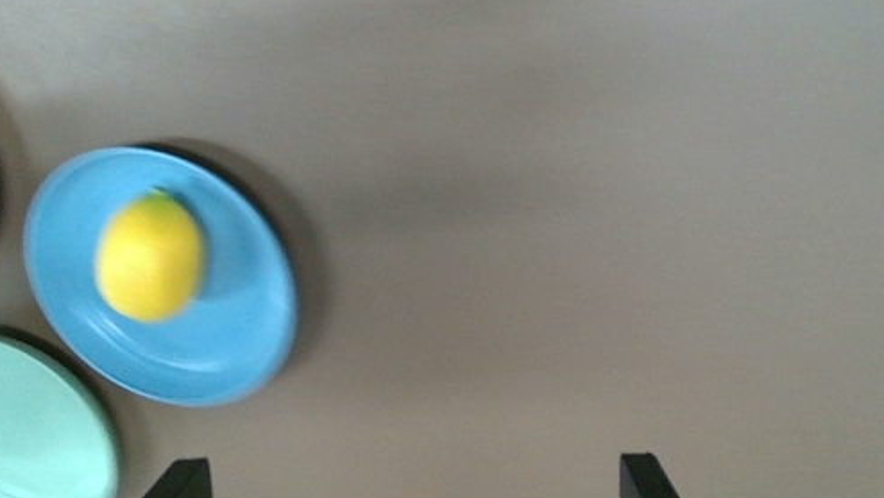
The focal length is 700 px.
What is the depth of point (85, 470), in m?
0.579
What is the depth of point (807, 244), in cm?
42.5
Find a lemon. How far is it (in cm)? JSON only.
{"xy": [151, 246], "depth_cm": 43.8}
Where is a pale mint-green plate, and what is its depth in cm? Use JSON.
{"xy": [0, 429], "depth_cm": 57.9}
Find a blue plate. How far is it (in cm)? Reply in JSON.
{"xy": [206, 357], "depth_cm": 51.9}
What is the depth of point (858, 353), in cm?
44.4
